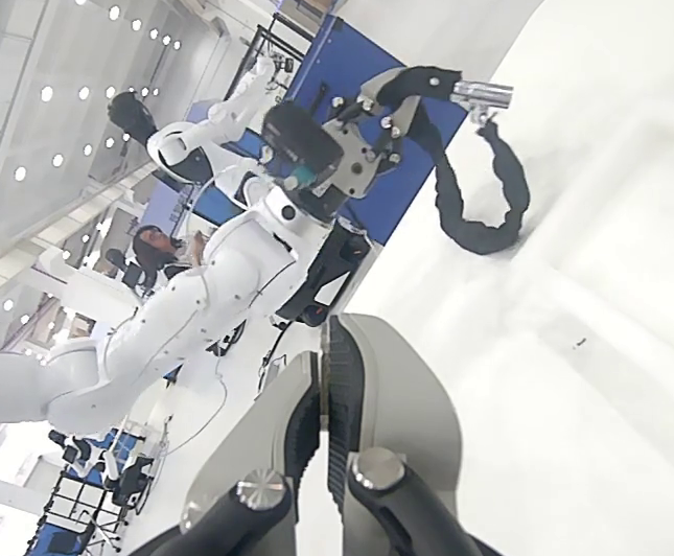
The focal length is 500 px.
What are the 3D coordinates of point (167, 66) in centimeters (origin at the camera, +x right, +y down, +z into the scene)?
(-210.2, -264.1, 647.1)

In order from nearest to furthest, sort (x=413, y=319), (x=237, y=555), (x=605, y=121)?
(x=237, y=555) < (x=605, y=121) < (x=413, y=319)

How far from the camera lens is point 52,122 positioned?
598.1 cm

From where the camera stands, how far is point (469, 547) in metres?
0.071

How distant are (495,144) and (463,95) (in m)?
0.056

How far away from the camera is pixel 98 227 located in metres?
5.835

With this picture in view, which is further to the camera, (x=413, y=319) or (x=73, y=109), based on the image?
(x=73, y=109)

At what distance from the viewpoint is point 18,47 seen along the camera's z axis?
16.201 feet

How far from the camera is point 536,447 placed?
357 millimetres

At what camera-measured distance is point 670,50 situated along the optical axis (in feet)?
1.566

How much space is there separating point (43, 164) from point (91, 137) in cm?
67.9

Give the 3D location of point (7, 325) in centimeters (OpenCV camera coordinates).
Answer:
(-361.1, 48.7, 518.6)

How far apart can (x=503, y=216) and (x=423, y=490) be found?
0.522 meters

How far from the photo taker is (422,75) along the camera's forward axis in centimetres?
48.6

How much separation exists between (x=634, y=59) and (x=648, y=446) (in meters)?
0.388

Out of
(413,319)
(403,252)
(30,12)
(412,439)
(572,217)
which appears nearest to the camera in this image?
(412,439)

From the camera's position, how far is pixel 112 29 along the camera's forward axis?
248.08 inches

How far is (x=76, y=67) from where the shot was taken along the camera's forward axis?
6.019 metres

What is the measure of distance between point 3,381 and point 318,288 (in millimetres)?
1951

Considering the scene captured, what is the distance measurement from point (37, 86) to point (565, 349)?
6.662 m

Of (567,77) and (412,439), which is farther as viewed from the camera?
(567,77)

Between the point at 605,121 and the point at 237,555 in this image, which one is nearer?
the point at 237,555

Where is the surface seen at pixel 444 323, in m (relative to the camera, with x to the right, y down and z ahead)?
(0.116, 0.049, 0.547)
